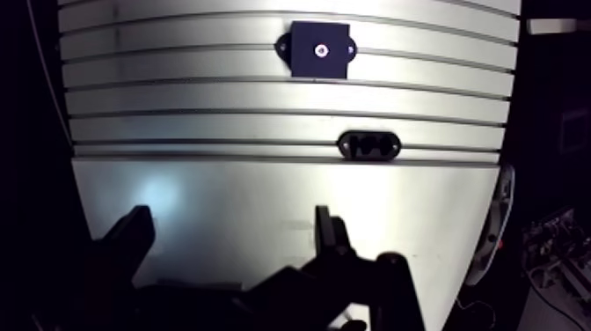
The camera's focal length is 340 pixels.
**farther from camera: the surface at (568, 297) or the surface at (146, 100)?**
the surface at (568, 297)

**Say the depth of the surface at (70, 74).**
19 inches

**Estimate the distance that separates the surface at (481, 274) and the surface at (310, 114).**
20 inches

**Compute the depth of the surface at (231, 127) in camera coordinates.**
21 inches

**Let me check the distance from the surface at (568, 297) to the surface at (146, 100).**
89 inches

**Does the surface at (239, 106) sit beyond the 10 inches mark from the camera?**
yes

